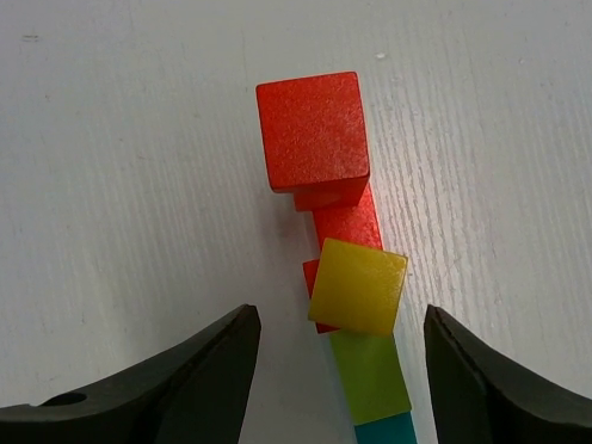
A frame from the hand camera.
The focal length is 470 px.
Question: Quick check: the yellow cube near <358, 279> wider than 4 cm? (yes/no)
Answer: no

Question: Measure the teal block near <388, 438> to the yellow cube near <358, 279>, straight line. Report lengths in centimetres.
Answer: 9.4 cm

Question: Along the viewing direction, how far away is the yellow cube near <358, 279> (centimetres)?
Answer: It's 13.6 cm away.

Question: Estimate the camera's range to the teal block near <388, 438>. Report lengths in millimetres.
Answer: About 199 mm from the camera.

